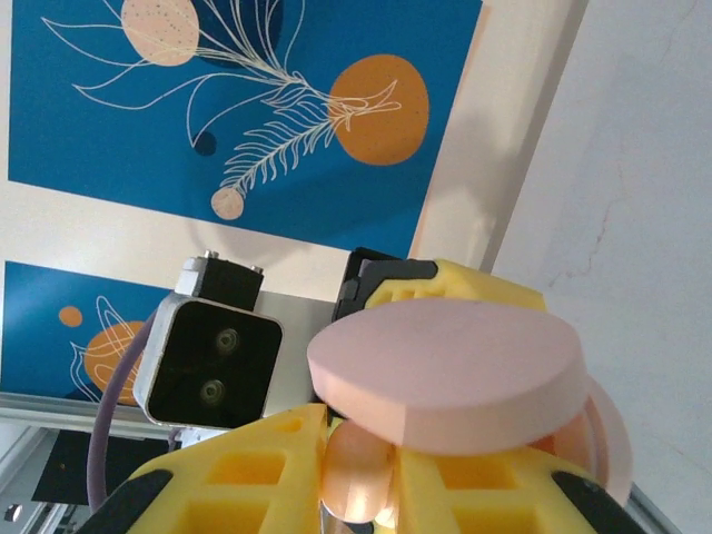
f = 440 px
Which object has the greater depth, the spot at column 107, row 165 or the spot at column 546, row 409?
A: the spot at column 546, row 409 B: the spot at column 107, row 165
B
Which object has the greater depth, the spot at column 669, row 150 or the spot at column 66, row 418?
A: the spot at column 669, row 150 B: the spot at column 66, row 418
B
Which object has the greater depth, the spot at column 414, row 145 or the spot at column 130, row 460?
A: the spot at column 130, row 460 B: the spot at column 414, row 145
A
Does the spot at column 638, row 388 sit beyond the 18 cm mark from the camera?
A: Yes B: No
A
